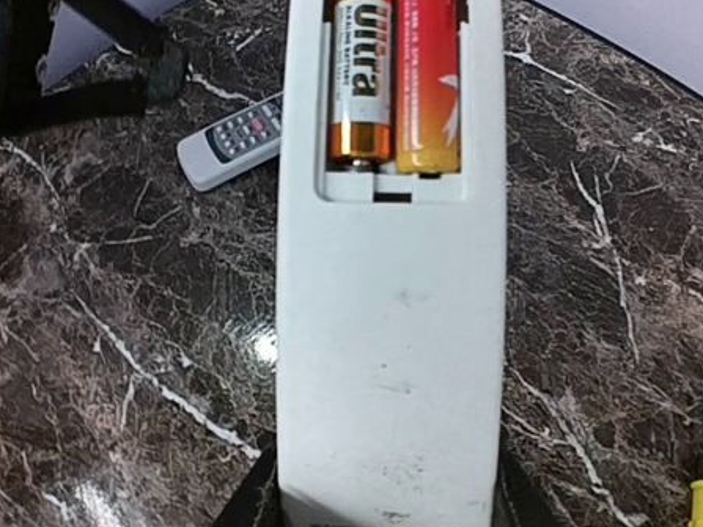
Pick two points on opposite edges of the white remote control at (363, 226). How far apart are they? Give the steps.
Real size: about 3.5 cm
Edge pixels: (277, 226), (505, 226)
Apparent size = 505 - 277 = 228 px
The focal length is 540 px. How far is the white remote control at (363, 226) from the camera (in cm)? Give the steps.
Depth = focal length * real size / apparent size = 540 * 3.5 / 228 = 8.3 cm
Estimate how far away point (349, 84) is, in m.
0.083
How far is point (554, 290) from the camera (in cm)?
35.7
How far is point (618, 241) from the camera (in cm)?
37.7
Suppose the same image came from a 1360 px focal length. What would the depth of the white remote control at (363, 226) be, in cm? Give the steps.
Depth = focal length * real size / apparent size = 1360 * 3.5 / 228 = 20.9 cm
